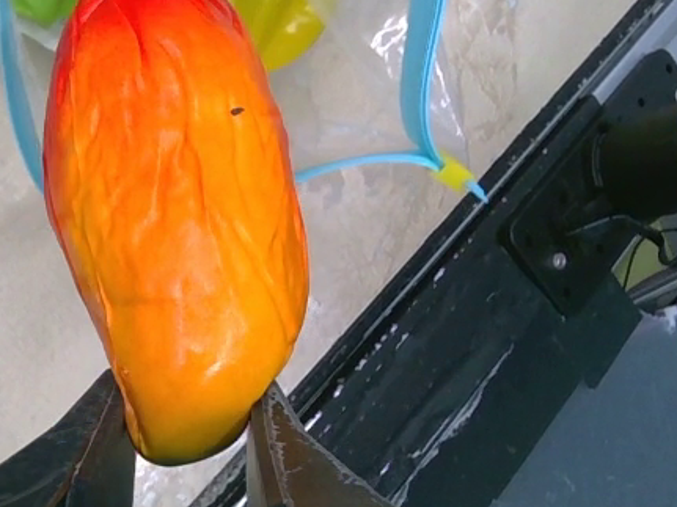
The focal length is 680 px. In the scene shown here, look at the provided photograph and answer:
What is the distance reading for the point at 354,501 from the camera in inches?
3.11

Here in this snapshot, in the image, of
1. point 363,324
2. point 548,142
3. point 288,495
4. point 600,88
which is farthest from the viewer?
point 600,88

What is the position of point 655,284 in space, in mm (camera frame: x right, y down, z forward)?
(199, 21, 468)

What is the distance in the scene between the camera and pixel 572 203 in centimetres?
43.3

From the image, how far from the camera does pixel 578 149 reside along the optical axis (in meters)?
0.444

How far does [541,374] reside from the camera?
0.410 m

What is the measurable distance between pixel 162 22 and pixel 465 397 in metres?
0.298

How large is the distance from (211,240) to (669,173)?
13.59 inches

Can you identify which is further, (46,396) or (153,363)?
(46,396)

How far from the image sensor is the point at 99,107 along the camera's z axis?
0.408ft

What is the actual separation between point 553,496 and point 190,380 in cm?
34.5

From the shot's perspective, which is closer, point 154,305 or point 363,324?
point 154,305

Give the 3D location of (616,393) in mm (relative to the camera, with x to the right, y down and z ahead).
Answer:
(166, 85, 439)

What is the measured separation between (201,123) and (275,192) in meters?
0.020

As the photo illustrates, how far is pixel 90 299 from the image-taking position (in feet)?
0.397

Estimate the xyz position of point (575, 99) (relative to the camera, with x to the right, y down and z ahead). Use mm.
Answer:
(147, -97, 460)

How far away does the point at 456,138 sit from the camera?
1.339ft

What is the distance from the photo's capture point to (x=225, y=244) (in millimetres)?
121

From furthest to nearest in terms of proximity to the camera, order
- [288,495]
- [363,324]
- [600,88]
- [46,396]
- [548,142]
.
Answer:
[600,88], [548,142], [363,324], [46,396], [288,495]

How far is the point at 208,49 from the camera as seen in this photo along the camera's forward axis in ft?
0.437

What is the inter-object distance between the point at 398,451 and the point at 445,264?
0.347 feet

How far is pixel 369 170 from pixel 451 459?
0.525 feet

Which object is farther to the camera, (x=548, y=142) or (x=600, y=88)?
(x=600, y=88)
